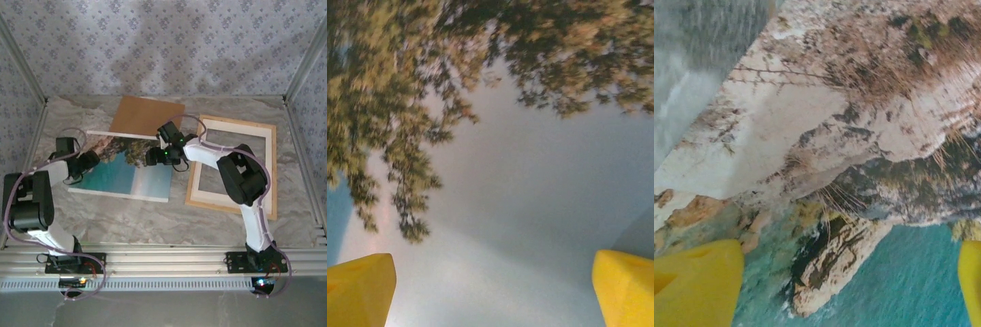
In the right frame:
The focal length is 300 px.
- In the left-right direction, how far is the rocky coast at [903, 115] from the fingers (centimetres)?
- Right 2.0cm
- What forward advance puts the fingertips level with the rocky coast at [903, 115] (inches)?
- Approximately 1.6in
